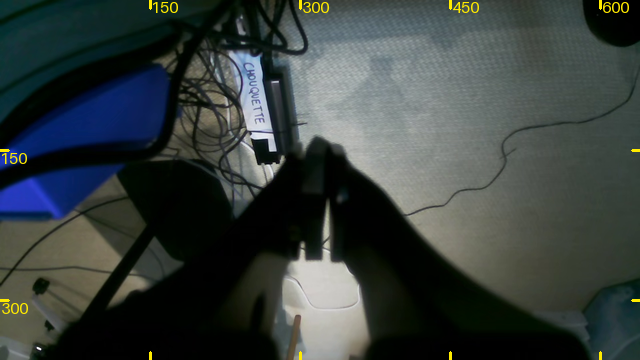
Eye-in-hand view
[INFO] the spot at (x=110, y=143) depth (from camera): 6 inches
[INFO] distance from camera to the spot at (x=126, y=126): 7 inches
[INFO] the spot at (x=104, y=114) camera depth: 6 inches
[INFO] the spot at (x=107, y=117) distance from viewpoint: 6 inches
